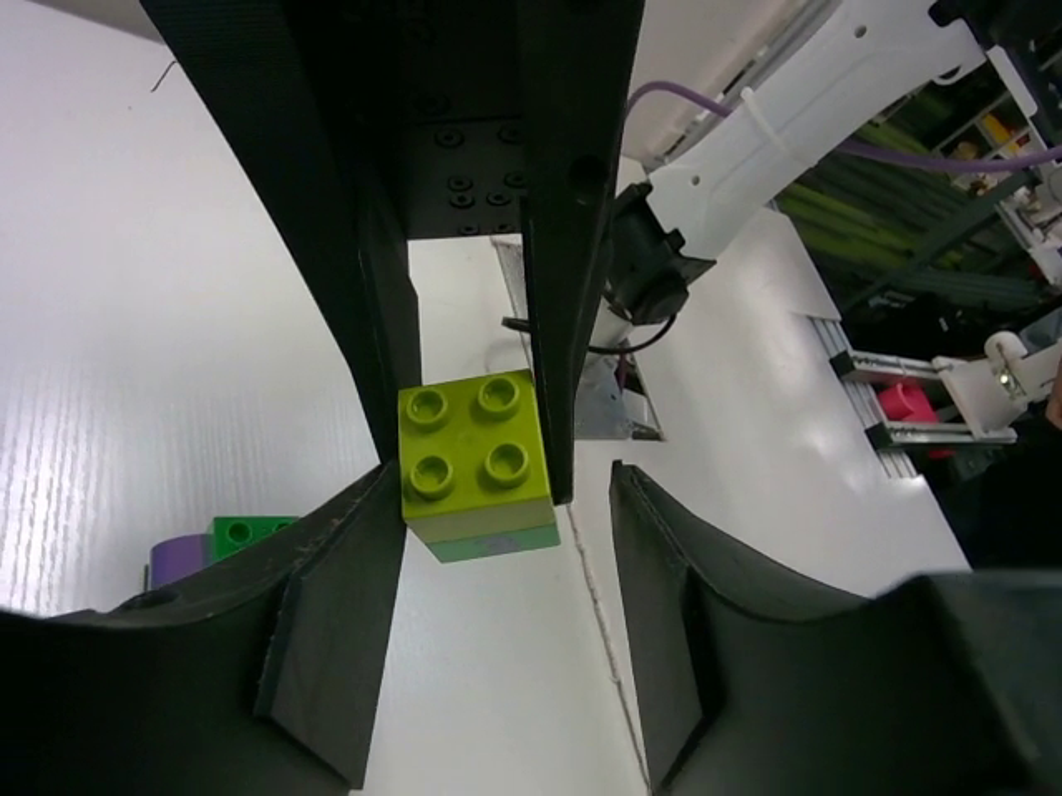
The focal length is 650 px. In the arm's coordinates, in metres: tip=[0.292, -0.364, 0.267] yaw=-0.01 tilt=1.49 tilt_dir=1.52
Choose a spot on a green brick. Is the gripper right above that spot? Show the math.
Green brick: at (470, 435)
Going straight down, the gripper lands at: (507, 479)
Offset right in the image ≈ -0.012 m
Offset up in the image ≈ 0.006 m
Image right, in the arm's axes = (cos(yaw), sin(yaw)) = (cos(-0.01), sin(-0.01)) = (1.000, -0.010)
Image up, in the arm's axes = (-sin(yaw), cos(yaw)) = (0.010, 1.000)
Move = offset right × image right + offset up × image up = -0.012 × (1.000, -0.010) + 0.006 × (0.010, 1.000) = (-0.012, 0.006) m
New position = tip + move = (0.292, -0.364) + (-0.012, 0.006) = (0.280, -0.358) m
Distance to move = √((-0.012)² + 0.006²) = 0.013 m
Lined up (within 0.02 m)? 0.013 < 0.02, so yes
